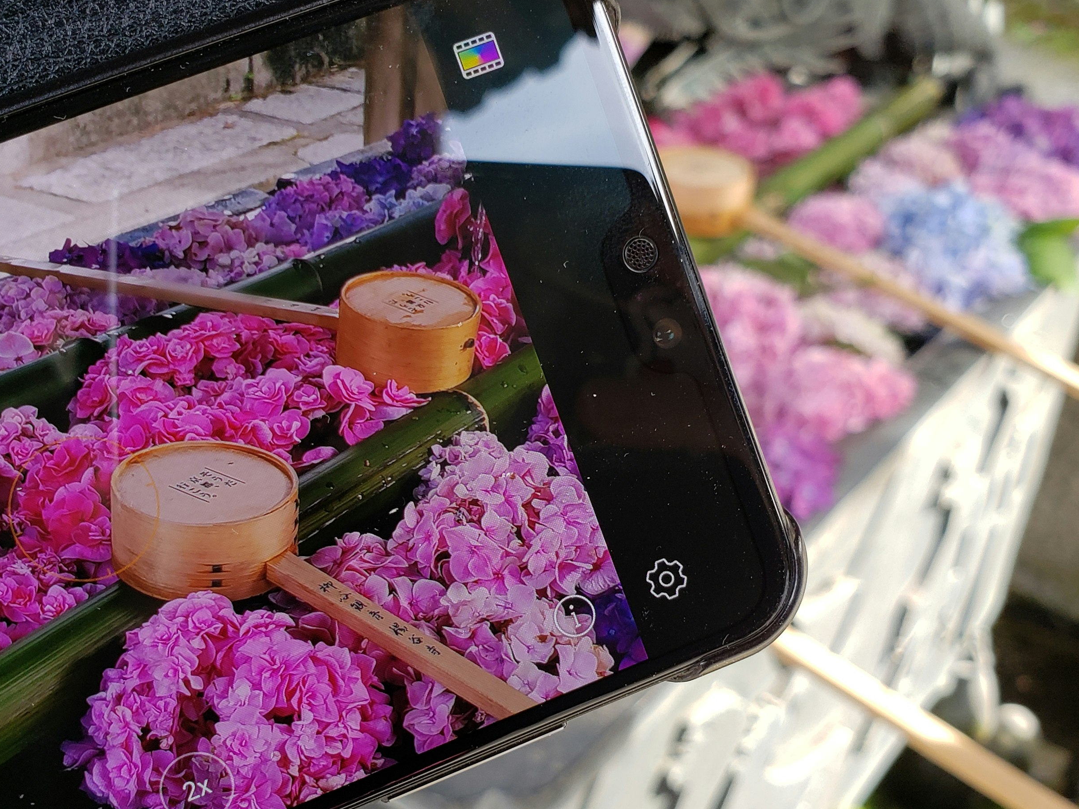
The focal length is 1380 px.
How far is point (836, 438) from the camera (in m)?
0.971
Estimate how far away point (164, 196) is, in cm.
40.6
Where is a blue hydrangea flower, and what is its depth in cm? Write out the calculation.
Pixel: (955, 245)
Opposite edges: (878, 200), (1027, 286)
Size in the image = √((1027 - 878)² + (286 - 200)²) = 172 px
Real size ≈ 14.0 cm
Distance from the camera = focal length × real size / size in the image = 1380 × 14.0 / 172 = 112.3 cm
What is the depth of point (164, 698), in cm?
38.9
